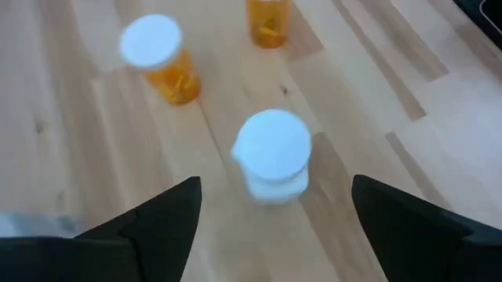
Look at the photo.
- Suppose a straight sweep across the picture passes the white cap at (152, 35) and then the white bottle at (272, 146). Does it end on the left or right side?
- right
- The arm nudges the white bottle at (272, 146) directly toward the white cap at (152, 35). In which image direction does the white bottle at (272, 146) move, right or left?
- left
- If objects were handed over in order from the top of the image to the bottom, which of the white bottle at (272, 146) or the white cap at (152, 35) would be handed over last?
- the white bottle
